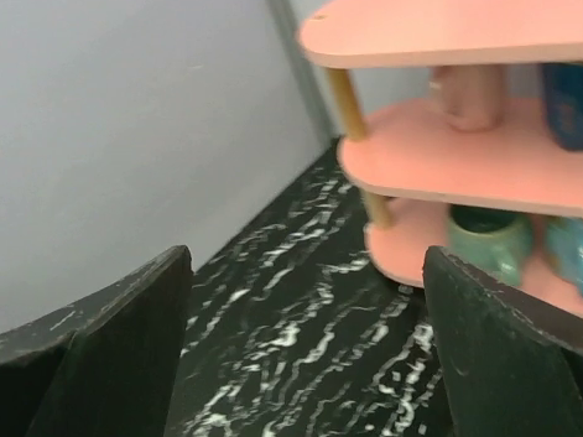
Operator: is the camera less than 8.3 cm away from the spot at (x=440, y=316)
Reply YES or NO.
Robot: NO.
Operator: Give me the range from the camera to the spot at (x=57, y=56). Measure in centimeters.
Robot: Approximately 63 cm.
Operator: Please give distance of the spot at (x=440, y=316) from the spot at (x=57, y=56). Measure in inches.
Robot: Approximately 26 in.
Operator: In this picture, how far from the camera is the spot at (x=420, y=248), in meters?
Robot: Approximately 0.68 m.
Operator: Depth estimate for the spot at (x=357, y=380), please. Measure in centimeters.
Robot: Approximately 60 cm.
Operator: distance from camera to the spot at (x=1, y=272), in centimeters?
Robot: Approximately 68 cm.
